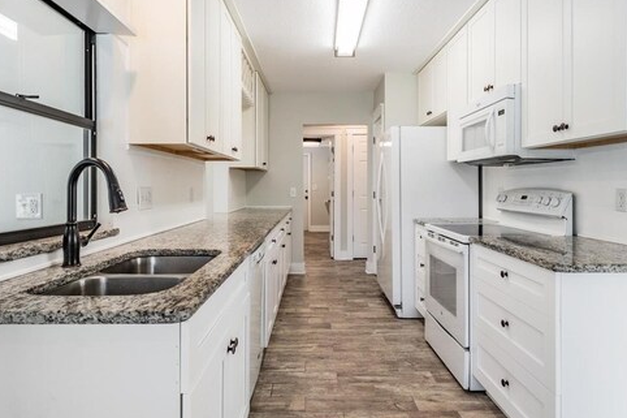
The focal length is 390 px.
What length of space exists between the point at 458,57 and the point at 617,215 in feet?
5.81

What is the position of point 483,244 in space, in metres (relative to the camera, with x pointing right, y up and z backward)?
(0.92, -0.19, -2.10)

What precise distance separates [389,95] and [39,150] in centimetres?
352

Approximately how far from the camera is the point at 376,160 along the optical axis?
14.9ft

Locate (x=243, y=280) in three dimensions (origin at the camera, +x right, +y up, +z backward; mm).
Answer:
(-318, -325, -1804)

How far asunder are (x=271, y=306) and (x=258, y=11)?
2163 millimetres

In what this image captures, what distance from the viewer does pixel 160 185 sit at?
7.80 feet

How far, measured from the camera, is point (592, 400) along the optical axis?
4.95 feet

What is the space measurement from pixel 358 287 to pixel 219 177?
204 centimetres

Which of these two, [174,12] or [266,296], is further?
[266,296]

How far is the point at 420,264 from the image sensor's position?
10.8 feet

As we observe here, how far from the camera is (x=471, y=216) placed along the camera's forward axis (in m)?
3.47

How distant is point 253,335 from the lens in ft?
6.71

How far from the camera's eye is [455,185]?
3470mm

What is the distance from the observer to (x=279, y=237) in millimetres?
3370

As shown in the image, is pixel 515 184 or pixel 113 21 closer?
pixel 113 21

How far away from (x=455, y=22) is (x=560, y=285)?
2286mm

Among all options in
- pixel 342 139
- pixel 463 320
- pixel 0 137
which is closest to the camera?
pixel 0 137

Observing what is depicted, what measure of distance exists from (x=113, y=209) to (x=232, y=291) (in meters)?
0.53

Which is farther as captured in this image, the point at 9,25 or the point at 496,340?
the point at 496,340

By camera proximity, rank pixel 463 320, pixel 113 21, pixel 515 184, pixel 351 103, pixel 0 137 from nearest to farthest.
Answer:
pixel 0 137, pixel 113 21, pixel 463 320, pixel 515 184, pixel 351 103

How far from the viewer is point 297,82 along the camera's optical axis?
4.65 m

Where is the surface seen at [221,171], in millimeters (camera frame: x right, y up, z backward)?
(-938, 392, -3975)
